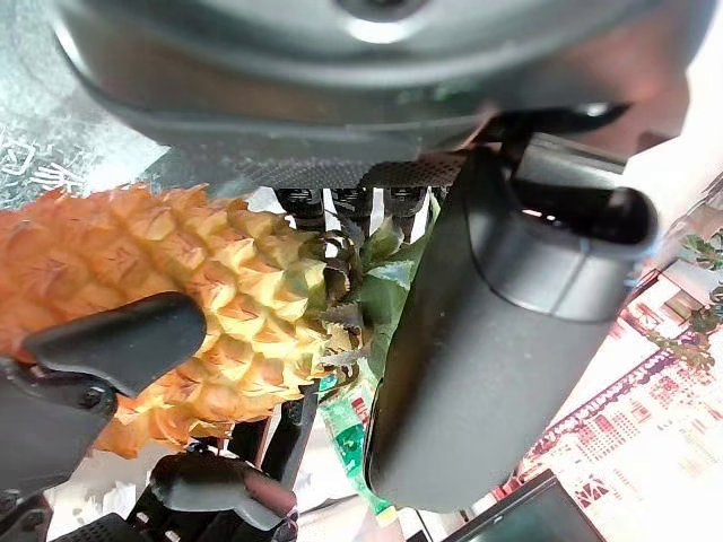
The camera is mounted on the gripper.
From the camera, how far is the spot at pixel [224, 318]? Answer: approx. 4 inches
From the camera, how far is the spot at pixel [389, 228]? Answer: approx. 5 inches
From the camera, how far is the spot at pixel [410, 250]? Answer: approx. 5 inches
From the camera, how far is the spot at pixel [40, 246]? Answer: approx. 4 inches
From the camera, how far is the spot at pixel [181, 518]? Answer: approx. 6 inches
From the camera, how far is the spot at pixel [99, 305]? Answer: approx. 4 inches
